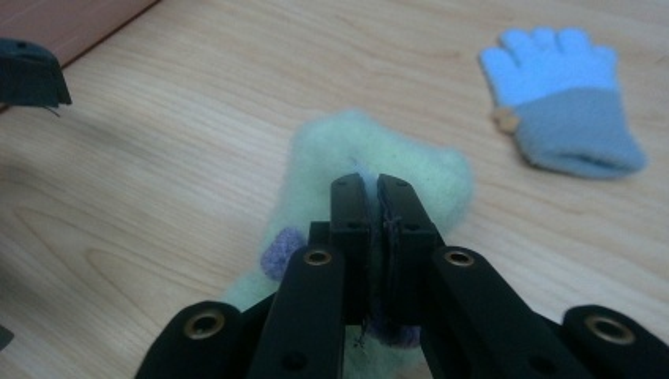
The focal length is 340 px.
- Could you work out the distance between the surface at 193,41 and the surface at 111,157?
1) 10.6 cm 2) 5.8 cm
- 1) 10.6 cm
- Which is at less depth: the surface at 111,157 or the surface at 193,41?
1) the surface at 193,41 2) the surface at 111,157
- 2) the surface at 111,157
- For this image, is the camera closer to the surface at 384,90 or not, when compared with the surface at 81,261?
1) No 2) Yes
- 1) No
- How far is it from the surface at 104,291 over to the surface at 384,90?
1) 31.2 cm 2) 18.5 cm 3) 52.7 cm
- 2) 18.5 cm
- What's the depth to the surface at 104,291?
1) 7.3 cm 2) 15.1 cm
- 2) 15.1 cm
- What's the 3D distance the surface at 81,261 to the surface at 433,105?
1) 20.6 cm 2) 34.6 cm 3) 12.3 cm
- 1) 20.6 cm
